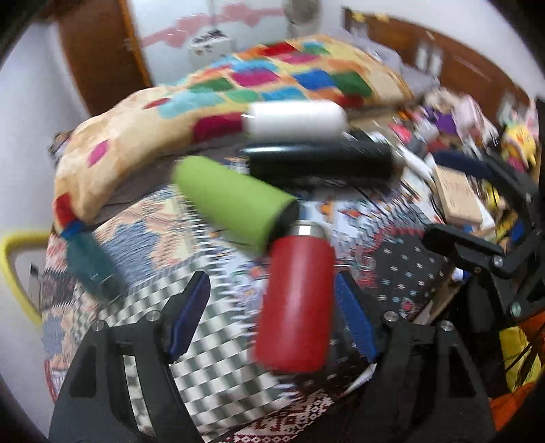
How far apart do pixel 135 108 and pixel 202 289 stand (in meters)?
0.748

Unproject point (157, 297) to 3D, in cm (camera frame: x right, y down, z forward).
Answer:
(-13.5, 9.1, 20.5)

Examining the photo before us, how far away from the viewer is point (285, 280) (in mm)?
145

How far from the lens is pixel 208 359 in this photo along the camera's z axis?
0.163 m

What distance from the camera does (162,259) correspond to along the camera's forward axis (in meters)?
0.234

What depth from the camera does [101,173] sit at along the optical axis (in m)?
0.387

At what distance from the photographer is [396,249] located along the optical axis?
210 millimetres

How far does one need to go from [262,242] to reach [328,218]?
0.100 meters

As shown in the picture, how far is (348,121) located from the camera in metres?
0.677

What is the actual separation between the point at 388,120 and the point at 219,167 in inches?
31.06

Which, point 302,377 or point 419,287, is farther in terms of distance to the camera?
point 419,287

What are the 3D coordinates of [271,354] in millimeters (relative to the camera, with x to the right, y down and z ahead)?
(-1, 84, 111)

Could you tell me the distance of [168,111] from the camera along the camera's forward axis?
45.0 cm

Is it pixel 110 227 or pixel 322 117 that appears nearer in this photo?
pixel 322 117

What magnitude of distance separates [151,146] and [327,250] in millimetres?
455

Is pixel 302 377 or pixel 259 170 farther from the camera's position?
pixel 259 170

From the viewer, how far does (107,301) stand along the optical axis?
0.602 ft
